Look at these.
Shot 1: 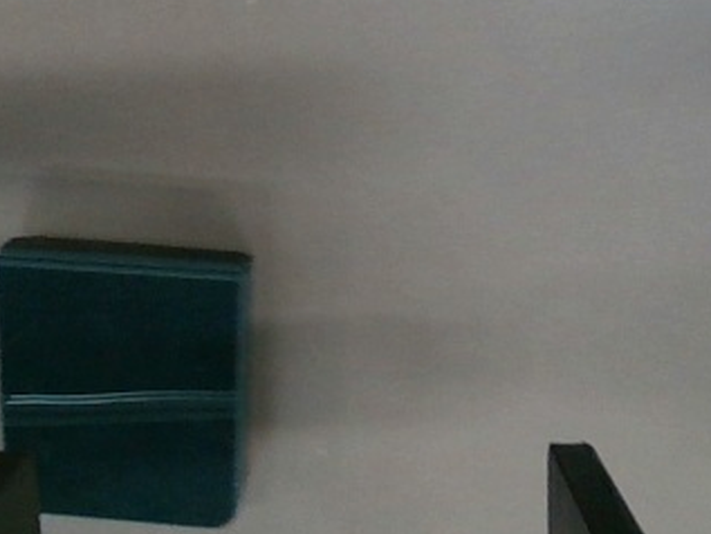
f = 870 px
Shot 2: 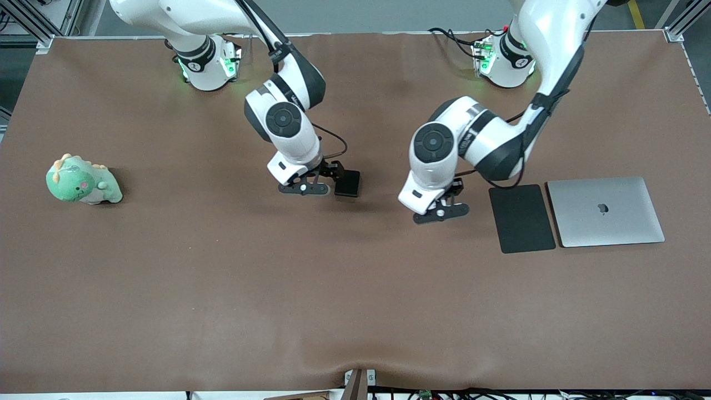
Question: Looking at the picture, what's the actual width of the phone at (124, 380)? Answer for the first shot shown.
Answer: 7.1 centimeters

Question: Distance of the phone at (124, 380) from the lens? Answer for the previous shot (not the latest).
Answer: 24.6 centimeters

